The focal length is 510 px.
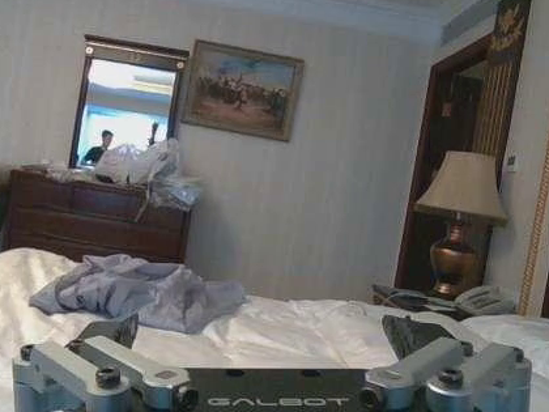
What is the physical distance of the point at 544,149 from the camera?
2394mm

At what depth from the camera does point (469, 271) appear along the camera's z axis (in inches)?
100.90

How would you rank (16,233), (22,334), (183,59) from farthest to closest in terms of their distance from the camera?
(183,59), (16,233), (22,334)

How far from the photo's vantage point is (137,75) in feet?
11.790

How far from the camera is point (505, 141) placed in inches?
107.30

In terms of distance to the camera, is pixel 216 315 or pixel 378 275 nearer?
pixel 216 315

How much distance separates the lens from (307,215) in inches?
149.89

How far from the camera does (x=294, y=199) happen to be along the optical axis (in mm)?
3795

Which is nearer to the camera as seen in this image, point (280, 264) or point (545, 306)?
point (545, 306)

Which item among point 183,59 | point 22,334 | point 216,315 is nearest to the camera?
point 22,334

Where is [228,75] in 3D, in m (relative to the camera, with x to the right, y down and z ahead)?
(-0.340, -0.946, 3.708)

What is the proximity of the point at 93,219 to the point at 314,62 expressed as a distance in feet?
6.305

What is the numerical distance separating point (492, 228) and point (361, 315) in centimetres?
146.2

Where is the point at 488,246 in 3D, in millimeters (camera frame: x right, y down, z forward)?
(1089, 209, 2712)

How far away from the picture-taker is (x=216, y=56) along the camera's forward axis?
12.116 ft

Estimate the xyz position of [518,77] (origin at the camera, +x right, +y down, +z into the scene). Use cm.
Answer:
(123.6, -65.3, 270.2)

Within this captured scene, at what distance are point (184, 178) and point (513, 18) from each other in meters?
2.094

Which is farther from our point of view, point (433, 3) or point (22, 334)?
point (433, 3)

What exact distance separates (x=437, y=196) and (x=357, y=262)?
1.394 m

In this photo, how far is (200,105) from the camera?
3692 millimetres

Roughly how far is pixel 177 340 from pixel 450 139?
306.8 cm

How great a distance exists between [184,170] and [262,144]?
0.592 m

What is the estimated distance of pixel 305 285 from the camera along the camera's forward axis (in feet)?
12.522
